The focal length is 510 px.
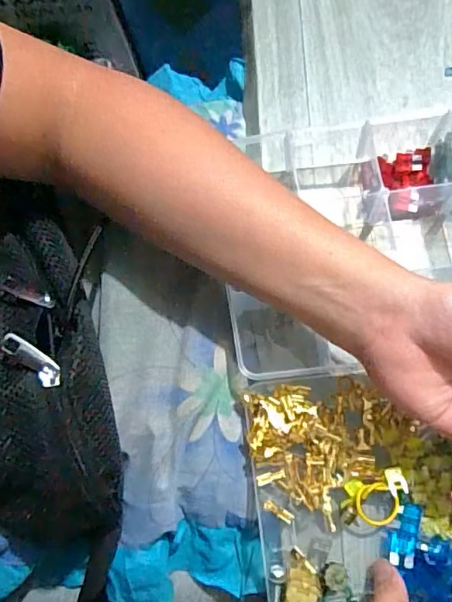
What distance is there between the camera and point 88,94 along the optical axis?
0.967 feet

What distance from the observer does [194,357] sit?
1.122 ft

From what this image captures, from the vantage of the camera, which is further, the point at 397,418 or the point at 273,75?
the point at 273,75

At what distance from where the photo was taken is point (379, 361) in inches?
10.36

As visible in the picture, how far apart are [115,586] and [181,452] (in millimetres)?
120

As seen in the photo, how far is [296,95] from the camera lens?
1.348 feet

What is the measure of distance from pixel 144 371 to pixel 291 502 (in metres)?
0.130

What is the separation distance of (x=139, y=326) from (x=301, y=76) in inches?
9.52

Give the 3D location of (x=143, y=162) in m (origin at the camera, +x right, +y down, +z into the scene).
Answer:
(-0.045, -0.076, 0.288)

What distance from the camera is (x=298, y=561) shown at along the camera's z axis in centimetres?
32.0

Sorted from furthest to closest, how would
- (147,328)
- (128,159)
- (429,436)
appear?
(147,328), (429,436), (128,159)

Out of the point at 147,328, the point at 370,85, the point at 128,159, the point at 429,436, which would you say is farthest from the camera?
the point at 370,85

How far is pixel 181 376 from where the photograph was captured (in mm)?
340

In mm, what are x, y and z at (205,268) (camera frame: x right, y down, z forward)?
(-12, -18, 309)

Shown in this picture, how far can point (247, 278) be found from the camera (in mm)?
291

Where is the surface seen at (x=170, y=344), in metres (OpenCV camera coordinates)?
(-0.037, 0.031, 0.353)

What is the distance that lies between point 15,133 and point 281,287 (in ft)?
0.551

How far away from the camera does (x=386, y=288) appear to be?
0.259m

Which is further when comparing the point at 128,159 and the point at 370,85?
the point at 370,85

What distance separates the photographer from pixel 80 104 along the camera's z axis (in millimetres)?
290

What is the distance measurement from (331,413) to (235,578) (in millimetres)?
145

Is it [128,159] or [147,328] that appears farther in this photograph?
[147,328]

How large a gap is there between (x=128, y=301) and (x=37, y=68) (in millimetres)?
151
